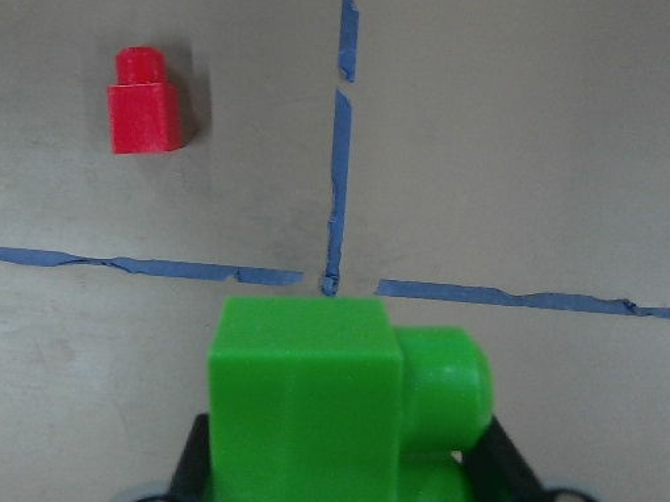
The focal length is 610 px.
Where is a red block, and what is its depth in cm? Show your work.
Position in the image: (145, 121)
Opposite edges: (138, 48), (148, 151)
Size in the image = sqrt((148 - 138)**2 + (151 - 48)**2) = 103 px
True size ~ 5.6 cm
Depth = focal length * true size / size in the image = 610 * 5.6 / 103 = 33.2 cm
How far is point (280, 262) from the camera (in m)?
0.370
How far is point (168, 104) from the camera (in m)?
0.334
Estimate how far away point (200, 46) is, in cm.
35.2
